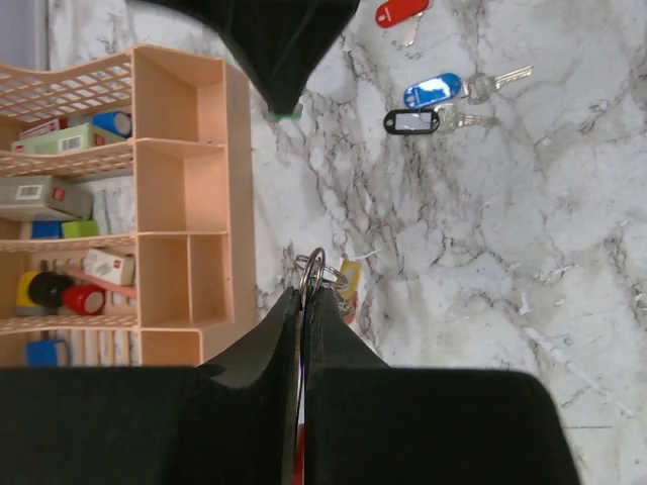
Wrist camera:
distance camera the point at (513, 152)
Roughly 31.7 centimetres.
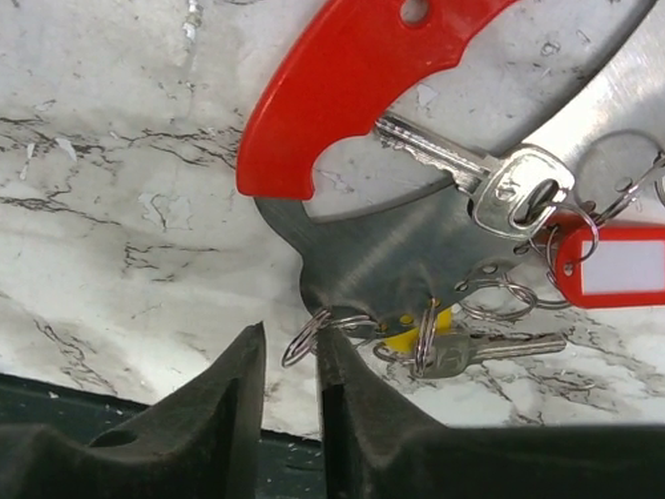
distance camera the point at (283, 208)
Roughly 14.4 centimetres.
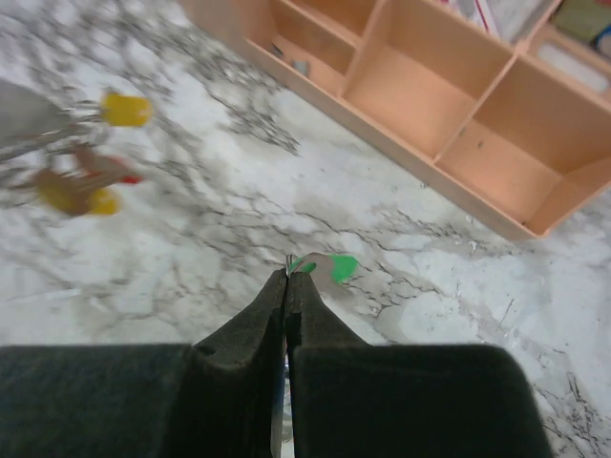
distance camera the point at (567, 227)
Roughly 27.1 centimetres.
